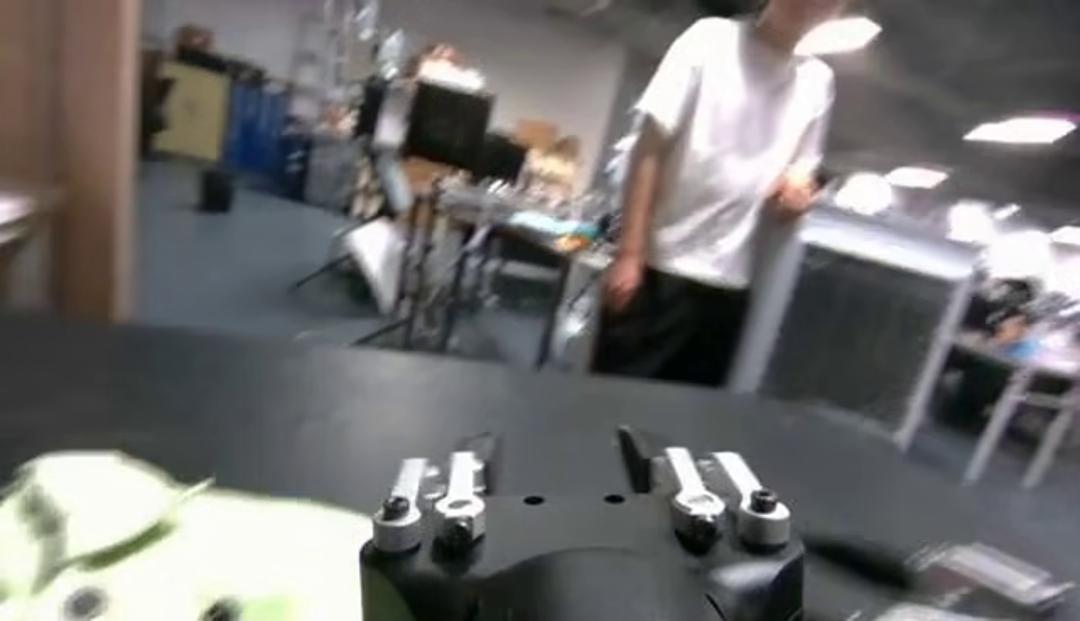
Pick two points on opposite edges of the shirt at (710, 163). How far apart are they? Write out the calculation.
Real size: about 53.7 cm
Opposite edges: (651, 266), (775, 51)
Size in pixels = sqrt((775 - 651)^2 + (266 - 51)^2) = 248 px
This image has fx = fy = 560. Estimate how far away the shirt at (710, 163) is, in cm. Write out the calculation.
Distance = focal length * real size / size in pixels = 560 * 53.7 / 248 = 121.3 cm
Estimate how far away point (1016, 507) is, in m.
2.937
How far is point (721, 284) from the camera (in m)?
1.330
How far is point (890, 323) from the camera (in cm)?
137.1
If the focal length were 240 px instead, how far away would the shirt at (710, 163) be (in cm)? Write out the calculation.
Distance = focal length * real size / size in pixels = 240 * 53.7 / 248 = 52.0 cm
